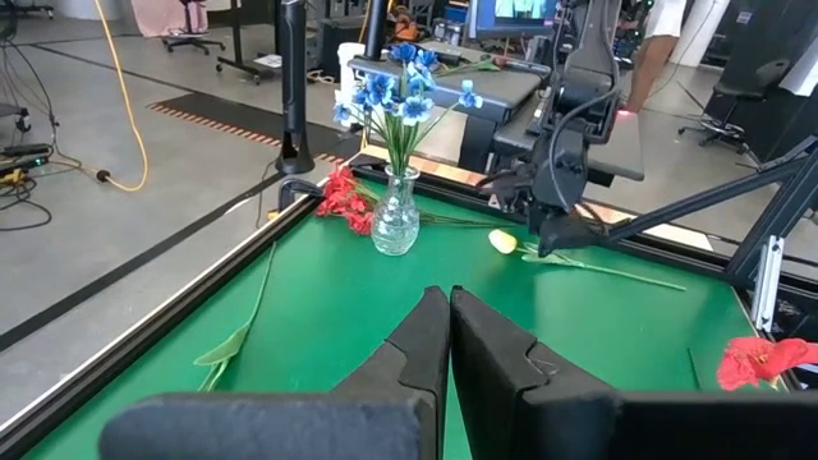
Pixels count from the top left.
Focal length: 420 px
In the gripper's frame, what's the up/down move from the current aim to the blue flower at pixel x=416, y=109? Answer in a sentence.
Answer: I'd say 1.1 in up.
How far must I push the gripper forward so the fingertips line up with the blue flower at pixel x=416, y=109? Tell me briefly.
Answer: Approx. 15.4 in.
